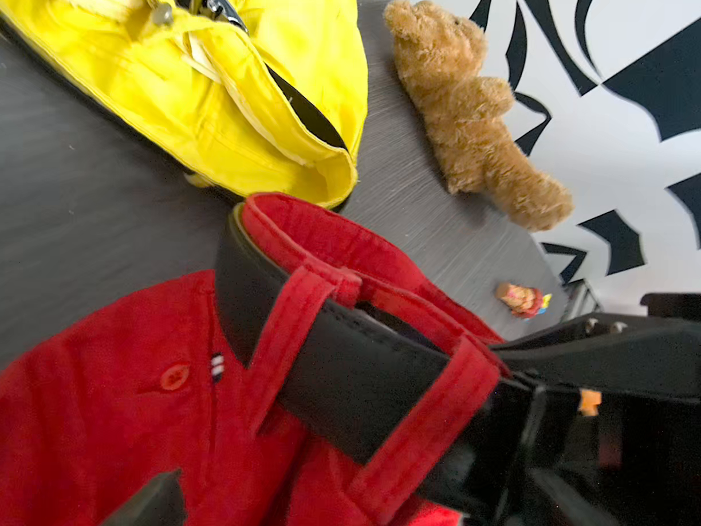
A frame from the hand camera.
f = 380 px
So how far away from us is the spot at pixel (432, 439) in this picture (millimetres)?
Around 94 millimetres.

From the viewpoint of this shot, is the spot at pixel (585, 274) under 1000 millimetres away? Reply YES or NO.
YES.

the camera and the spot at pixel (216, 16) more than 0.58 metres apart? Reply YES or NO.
NO.

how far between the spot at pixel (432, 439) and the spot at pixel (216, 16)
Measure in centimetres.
Around 31.2 centimetres.

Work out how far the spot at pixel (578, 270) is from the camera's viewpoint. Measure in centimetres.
Around 69.1 centimetres.

